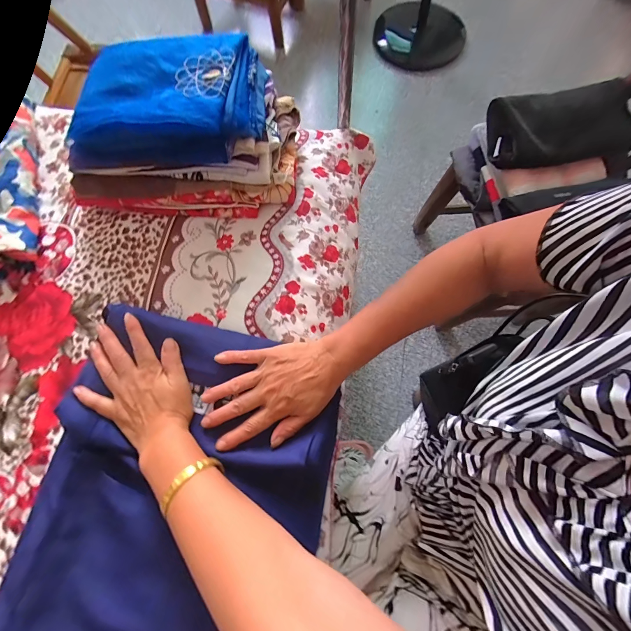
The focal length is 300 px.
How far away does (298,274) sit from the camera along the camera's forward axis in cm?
39.4

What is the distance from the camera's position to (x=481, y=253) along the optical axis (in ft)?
0.99

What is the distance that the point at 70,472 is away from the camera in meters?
0.32

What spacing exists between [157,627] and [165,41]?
653mm

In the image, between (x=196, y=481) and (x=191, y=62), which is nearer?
(x=196, y=481)

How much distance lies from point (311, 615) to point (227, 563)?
66 millimetres

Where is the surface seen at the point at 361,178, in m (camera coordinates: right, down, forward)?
(0.079, -0.233, 0.505)

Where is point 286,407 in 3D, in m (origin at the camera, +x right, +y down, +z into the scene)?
(-0.032, 0.100, 0.322)

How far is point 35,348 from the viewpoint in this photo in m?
0.39

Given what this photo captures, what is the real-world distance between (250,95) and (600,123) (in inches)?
23.29

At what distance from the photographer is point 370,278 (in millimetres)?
929

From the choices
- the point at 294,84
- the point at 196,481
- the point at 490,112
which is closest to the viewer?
the point at 196,481

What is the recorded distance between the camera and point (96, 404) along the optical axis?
33.5 centimetres

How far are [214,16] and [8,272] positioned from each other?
4.693ft

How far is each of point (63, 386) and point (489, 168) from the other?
30.69 inches

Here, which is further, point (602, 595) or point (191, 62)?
point (191, 62)

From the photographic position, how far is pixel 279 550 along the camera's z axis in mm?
221

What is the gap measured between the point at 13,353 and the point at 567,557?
59.0 centimetres

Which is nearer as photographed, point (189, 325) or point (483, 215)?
point (189, 325)

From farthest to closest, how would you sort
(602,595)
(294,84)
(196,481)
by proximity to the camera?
(294,84) > (196,481) > (602,595)

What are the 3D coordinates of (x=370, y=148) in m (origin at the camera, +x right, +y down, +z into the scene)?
(0.090, -0.274, 0.486)

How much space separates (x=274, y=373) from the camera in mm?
328

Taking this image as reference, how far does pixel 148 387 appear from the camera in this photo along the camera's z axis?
333 millimetres
